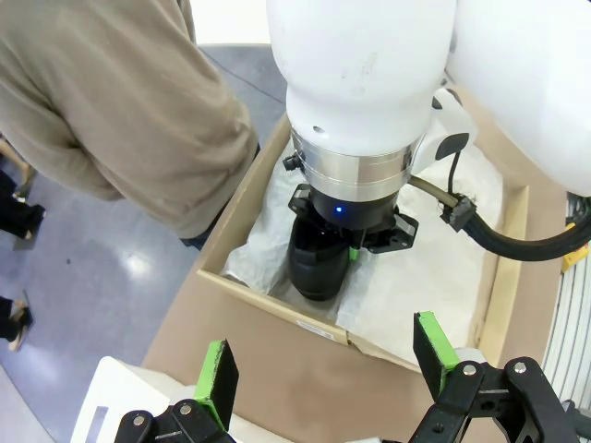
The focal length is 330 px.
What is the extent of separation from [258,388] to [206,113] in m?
0.501

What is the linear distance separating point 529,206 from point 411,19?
0.536 m

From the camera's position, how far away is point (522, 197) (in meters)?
0.466

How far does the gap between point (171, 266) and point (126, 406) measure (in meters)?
1.374

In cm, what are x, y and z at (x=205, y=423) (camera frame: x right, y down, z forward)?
(-2.6, 5.6, 8.2)

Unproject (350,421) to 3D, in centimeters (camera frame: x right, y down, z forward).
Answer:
(7.7, 27.5, 41.6)

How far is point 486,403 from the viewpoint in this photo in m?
0.079

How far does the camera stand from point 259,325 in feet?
1.656

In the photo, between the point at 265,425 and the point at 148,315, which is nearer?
the point at 265,425

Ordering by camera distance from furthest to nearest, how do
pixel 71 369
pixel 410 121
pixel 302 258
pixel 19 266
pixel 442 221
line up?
pixel 19 266 > pixel 71 369 > pixel 442 221 > pixel 302 258 > pixel 410 121

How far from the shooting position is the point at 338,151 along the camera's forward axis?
0.586ft

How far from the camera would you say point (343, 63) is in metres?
0.124

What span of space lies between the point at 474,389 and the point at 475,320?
0.433m

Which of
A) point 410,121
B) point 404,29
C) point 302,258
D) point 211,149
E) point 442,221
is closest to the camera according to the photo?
point 404,29

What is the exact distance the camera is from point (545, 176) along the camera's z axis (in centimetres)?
50.6

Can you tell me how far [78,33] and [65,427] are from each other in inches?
84.82

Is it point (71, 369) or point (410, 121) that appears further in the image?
point (71, 369)

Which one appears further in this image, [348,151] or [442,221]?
[442,221]

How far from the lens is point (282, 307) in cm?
38.1

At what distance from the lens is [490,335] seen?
407 mm

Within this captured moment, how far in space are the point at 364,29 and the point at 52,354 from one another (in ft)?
7.860

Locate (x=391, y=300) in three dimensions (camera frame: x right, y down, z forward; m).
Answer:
(0.114, 0.087, 0.382)

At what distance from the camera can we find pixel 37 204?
2191 mm
